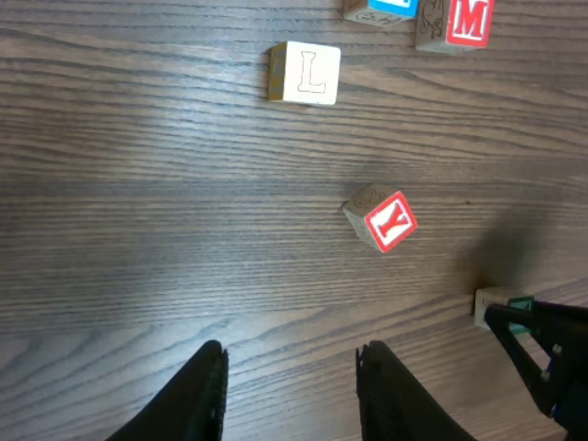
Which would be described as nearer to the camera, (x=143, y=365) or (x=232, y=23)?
(x=232, y=23)

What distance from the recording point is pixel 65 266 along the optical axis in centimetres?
22.0

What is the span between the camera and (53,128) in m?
0.200

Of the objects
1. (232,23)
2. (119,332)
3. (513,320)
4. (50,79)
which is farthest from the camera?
(513,320)

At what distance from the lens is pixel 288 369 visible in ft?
0.949

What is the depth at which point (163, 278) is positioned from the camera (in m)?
0.240

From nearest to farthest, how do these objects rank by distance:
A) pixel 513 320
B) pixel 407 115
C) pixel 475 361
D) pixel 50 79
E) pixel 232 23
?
pixel 50 79
pixel 232 23
pixel 407 115
pixel 513 320
pixel 475 361

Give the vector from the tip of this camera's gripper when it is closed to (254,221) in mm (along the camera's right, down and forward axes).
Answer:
(-23, -34, 155)

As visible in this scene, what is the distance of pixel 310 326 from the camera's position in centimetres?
28.5

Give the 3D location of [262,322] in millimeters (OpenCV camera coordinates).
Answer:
(-21, 70, 272)

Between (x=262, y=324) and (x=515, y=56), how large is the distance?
260 mm

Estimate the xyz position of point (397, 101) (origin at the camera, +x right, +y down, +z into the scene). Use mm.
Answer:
(68, -78, 262)

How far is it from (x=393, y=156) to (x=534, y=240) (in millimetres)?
165

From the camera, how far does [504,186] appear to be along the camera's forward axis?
0.313m

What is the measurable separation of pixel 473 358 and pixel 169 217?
0.949ft

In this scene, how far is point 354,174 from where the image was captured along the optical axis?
0.871ft

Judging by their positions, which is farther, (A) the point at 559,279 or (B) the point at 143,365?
(A) the point at 559,279

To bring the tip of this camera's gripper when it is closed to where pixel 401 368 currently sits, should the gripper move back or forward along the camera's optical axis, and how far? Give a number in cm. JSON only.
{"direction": "back", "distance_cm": 1.7}

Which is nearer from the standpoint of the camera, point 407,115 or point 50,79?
point 50,79

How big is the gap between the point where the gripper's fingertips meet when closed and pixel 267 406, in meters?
0.222

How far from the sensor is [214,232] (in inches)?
9.59

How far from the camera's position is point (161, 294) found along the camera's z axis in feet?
0.795

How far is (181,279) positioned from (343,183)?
0.396 ft

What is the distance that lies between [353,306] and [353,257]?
39mm

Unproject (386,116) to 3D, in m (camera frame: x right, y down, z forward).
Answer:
(0.061, -0.068, 0.262)

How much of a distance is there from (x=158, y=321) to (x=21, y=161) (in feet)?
0.386

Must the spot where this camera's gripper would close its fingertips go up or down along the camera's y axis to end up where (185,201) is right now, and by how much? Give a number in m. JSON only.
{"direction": "up", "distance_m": 0.045}
